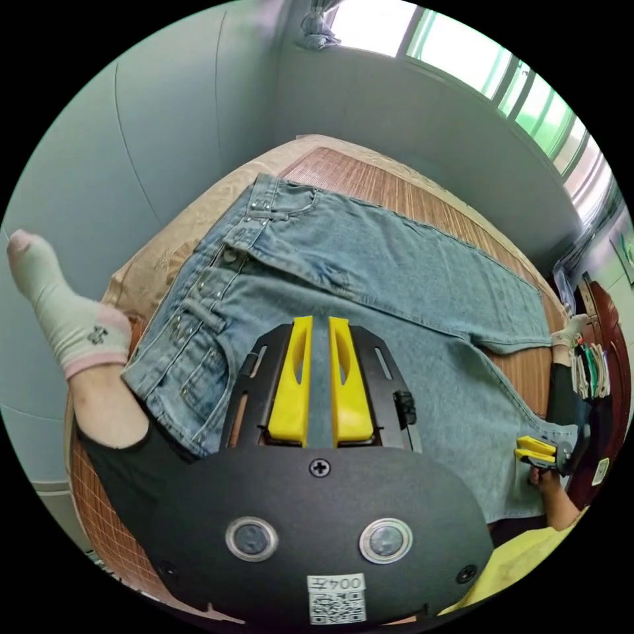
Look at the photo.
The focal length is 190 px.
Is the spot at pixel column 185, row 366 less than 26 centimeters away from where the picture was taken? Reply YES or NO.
YES

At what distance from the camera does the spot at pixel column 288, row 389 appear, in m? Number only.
0.077

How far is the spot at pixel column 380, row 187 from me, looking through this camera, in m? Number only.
0.416

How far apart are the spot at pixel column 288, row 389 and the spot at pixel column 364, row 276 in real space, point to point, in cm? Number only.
23.3

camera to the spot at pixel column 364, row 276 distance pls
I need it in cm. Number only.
27.2

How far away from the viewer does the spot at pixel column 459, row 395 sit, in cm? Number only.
22.7

